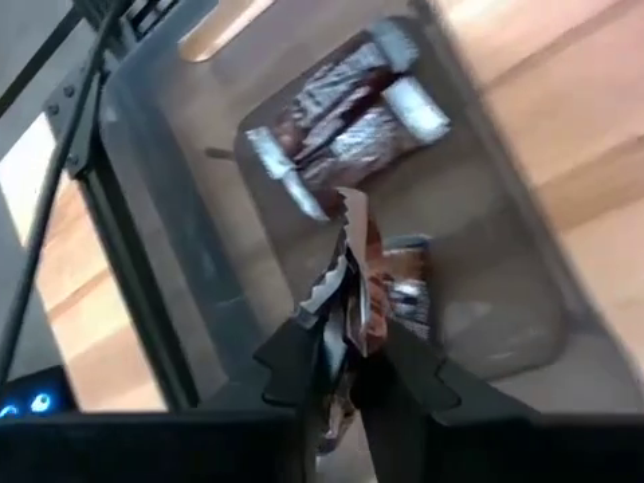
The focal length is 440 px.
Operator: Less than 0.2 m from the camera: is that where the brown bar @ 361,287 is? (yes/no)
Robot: yes
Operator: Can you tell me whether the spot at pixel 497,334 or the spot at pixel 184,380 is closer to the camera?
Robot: spot at pixel 497,334
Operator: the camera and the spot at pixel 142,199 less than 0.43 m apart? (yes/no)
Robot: yes
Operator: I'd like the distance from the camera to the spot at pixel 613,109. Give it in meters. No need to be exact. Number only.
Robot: 0.17
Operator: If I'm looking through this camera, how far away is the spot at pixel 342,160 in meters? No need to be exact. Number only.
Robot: 0.21
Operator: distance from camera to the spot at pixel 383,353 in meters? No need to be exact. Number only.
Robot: 0.08
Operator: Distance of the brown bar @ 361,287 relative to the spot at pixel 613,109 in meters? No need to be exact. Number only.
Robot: 0.15
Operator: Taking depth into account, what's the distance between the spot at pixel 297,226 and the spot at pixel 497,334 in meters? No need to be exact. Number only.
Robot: 0.11
